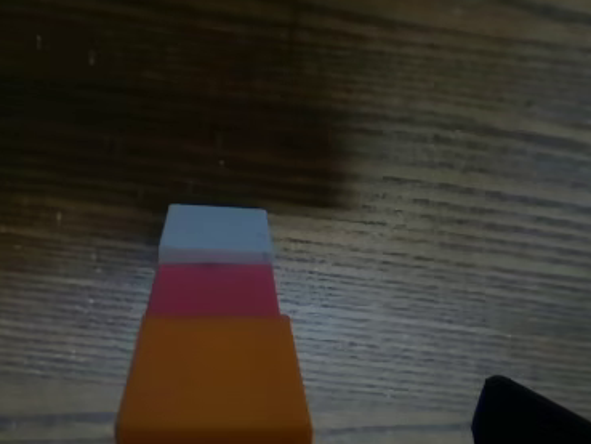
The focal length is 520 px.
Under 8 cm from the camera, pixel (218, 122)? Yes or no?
No

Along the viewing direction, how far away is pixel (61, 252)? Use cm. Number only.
13.6

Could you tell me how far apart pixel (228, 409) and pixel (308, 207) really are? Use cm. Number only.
8.0

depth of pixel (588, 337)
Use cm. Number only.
17.0

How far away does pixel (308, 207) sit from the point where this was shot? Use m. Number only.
0.142

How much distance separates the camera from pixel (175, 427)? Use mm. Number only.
65

